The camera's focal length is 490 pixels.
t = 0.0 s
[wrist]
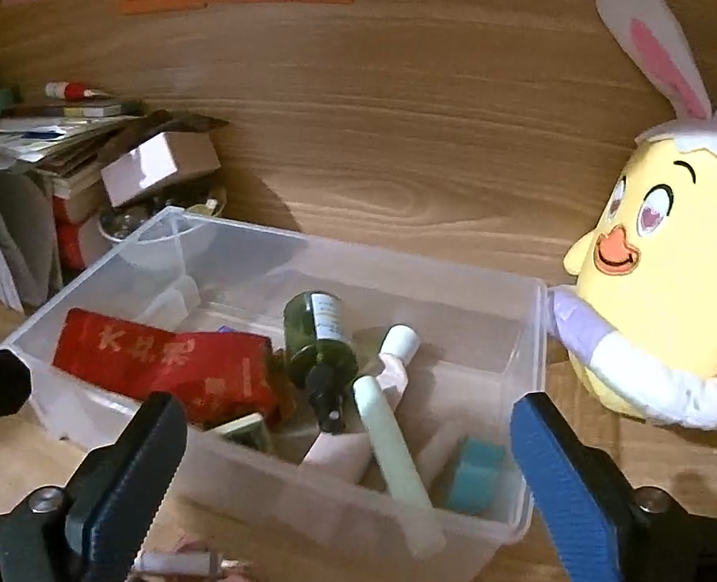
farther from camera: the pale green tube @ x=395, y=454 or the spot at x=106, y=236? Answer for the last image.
the spot at x=106, y=236
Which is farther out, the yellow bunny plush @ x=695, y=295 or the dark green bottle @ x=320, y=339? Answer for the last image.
the dark green bottle
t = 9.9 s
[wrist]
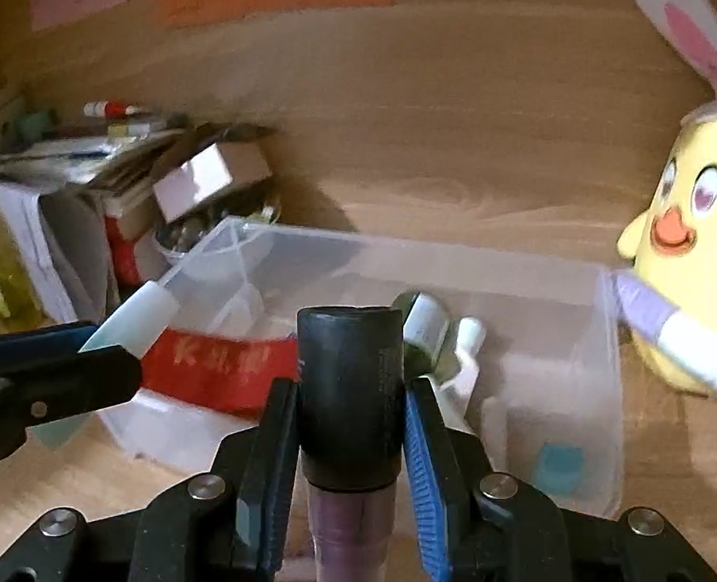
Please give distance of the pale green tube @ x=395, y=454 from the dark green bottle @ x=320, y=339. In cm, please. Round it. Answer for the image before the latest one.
~8 cm
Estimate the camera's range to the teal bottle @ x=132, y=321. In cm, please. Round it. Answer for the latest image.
~15 cm
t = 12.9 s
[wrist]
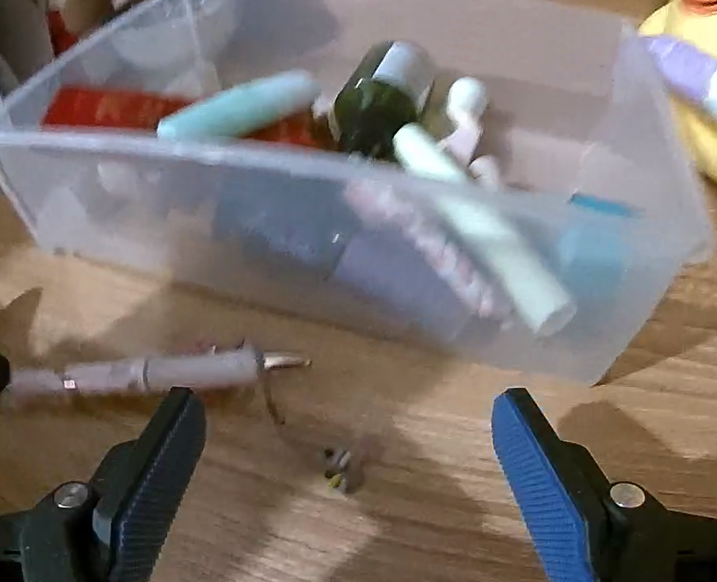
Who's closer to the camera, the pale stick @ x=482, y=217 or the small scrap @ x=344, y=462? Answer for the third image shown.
the pale stick
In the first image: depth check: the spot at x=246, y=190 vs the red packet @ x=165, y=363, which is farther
the spot at x=246, y=190
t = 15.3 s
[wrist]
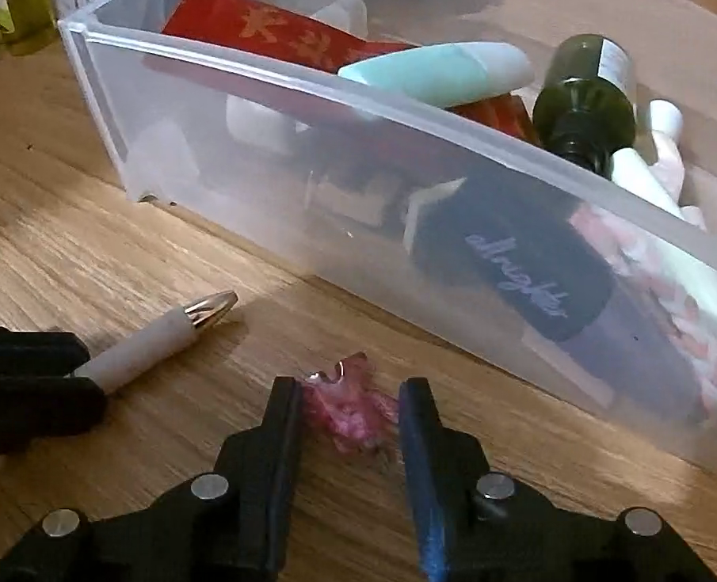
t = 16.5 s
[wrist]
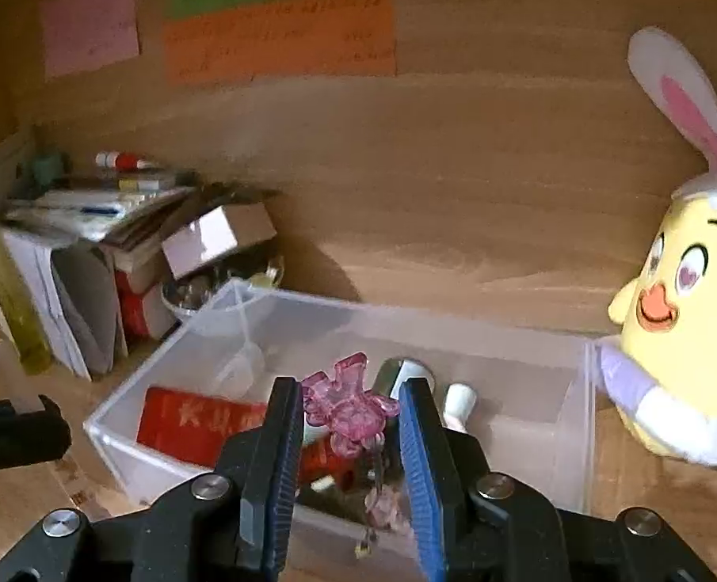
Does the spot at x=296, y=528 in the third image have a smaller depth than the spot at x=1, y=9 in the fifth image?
yes
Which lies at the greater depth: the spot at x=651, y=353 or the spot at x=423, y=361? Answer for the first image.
the spot at x=423, y=361
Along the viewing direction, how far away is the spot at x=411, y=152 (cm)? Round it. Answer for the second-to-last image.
~9 cm
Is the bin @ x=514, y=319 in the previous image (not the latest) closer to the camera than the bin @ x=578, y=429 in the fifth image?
yes
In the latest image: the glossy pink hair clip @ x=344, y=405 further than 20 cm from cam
no
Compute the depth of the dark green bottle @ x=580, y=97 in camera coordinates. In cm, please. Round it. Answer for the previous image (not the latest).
~15 cm
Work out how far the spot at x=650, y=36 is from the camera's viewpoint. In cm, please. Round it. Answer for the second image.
~26 cm
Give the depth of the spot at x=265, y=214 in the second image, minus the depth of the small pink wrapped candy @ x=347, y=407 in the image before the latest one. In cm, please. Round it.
25 cm
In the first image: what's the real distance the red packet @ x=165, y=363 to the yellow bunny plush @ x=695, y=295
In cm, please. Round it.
~28 cm
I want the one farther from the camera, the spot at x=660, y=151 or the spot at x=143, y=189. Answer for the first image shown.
the spot at x=143, y=189
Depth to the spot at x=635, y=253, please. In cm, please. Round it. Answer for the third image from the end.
~10 cm
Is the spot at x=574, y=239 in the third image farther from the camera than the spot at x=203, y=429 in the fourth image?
no
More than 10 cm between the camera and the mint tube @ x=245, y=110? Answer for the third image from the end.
yes
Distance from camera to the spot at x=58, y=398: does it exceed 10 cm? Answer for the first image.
yes
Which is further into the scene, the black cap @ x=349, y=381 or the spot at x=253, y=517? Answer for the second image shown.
the black cap @ x=349, y=381
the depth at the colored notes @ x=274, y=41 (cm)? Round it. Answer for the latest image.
~35 cm
